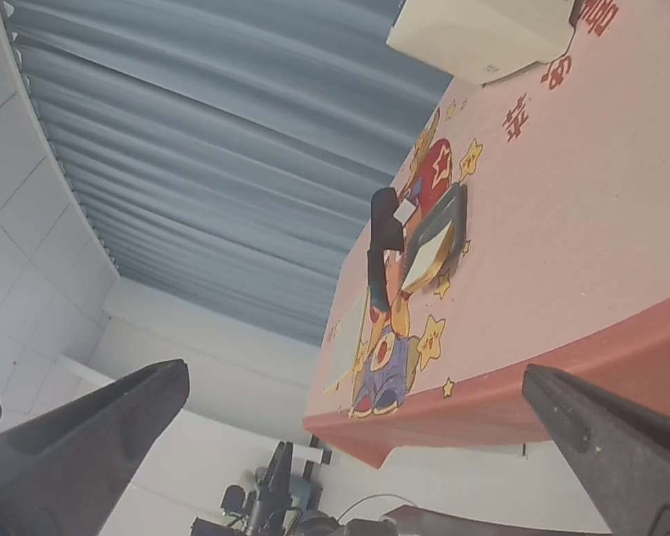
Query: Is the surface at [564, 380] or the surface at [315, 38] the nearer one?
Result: the surface at [564, 380]
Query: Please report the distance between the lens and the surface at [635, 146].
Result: 166 mm
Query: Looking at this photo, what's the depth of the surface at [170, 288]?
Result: 3681 mm
